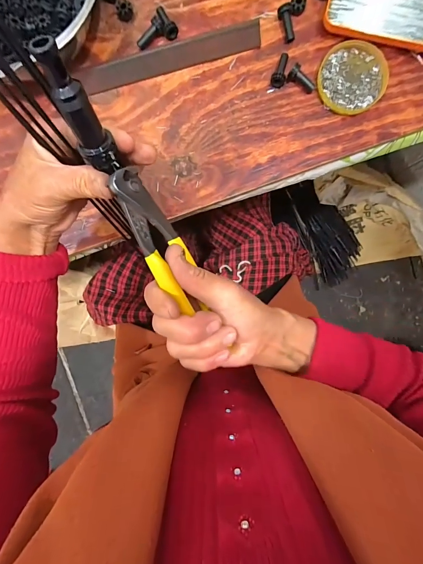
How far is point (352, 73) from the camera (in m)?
0.361
